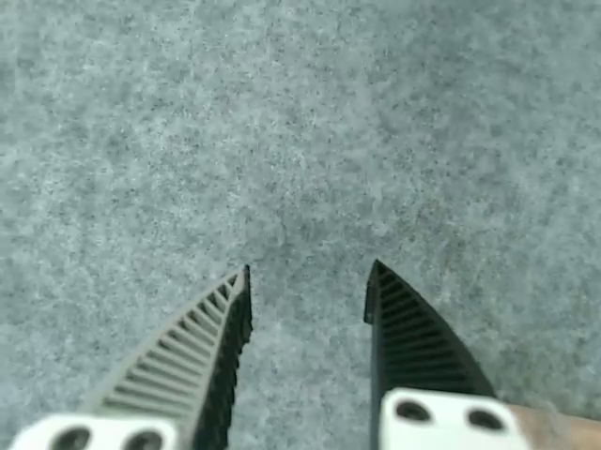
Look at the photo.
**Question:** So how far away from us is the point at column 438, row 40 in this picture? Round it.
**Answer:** 16 centimeters

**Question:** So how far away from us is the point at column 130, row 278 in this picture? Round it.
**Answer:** 15 centimeters

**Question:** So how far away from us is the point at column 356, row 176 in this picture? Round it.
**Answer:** 16 centimeters

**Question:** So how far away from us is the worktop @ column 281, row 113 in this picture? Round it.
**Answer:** 16 centimeters

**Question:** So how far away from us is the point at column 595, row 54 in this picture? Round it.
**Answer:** 17 centimeters

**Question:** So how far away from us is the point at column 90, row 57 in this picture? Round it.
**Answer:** 16 centimeters

